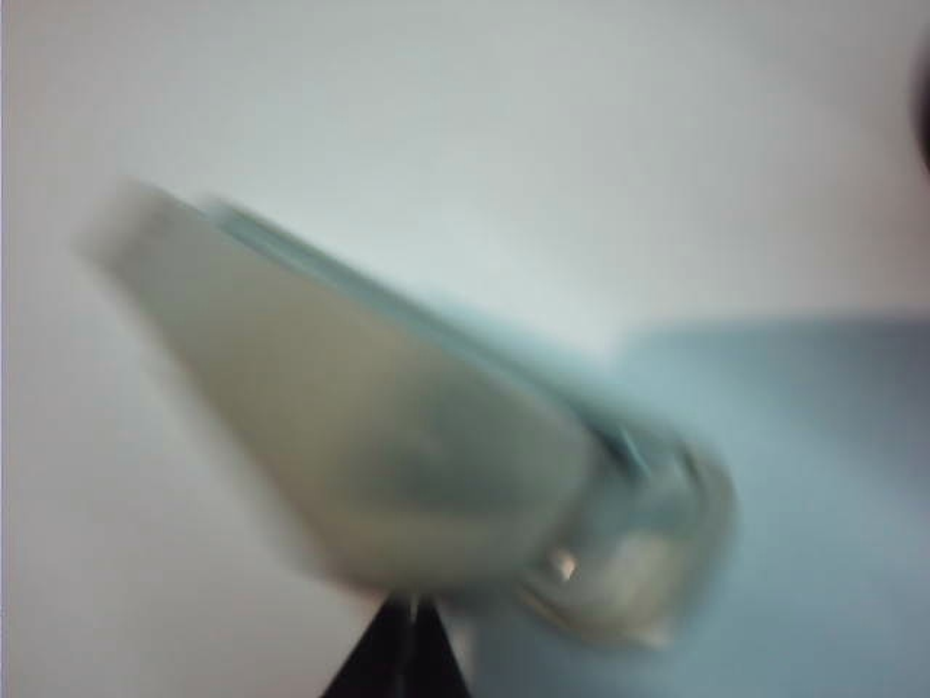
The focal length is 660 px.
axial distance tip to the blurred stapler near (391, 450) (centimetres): 4.7
